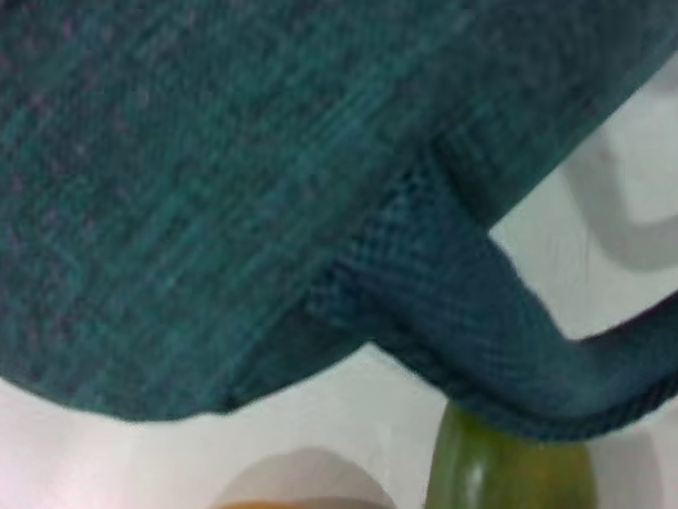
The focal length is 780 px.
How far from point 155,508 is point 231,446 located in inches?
1.19

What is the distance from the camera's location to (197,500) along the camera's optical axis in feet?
0.779

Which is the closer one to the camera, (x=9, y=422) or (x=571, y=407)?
(x=571, y=407)

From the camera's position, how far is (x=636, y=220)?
0.701 feet

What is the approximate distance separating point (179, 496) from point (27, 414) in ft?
0.188

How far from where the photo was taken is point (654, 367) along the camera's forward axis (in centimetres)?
12.1

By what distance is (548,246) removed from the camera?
21.9cm

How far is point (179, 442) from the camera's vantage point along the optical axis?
241 millimetres

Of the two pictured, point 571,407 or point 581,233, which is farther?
point 581,233

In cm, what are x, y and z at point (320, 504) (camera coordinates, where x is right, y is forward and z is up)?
(-0.5, 22.9, -7.2)

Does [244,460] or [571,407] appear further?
[244,460]

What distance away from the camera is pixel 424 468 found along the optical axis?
0.728 feet

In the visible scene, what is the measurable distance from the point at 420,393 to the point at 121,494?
9.7cm

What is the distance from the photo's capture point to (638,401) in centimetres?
11.8

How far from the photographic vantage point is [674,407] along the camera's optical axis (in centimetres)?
20.8

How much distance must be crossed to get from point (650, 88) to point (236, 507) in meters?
0.162

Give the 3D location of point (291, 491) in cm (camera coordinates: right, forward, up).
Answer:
(-1.4, 23.1, -6.9)

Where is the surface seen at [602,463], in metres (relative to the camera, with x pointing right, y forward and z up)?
(0.071, 0.211, -0.056)

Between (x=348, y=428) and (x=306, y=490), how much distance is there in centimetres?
2.2

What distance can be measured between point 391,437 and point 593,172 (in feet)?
0.311

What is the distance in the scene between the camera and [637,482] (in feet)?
0.683
